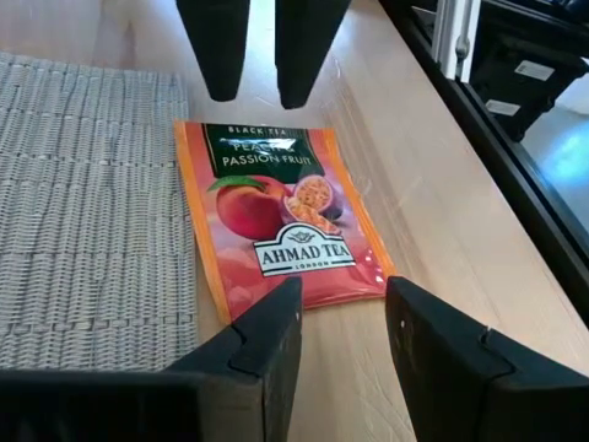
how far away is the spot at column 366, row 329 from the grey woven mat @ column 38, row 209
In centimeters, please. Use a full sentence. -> The segment joining the grey woven mat @ column 38, row 209 and the spot at column 366, row 329 has a length of 9.8 cm.
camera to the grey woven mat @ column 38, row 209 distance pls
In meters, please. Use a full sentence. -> The depth of the grey woven mat @ column 38, row 209 is 0.106 m.
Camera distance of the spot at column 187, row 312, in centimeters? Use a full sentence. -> The camera is separated from the spot at column 187, row 312 by 10.3 cm.
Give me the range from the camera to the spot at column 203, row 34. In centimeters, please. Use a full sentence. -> From the viewpoint of this photo, the spot at column 203, row 34 is 13.6 cm away.
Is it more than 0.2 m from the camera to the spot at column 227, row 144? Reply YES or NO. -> NO
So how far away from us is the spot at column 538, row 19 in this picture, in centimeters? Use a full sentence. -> From the viewpoint of this photo, the spot at column 538, row 19 is 35.1 cm away.
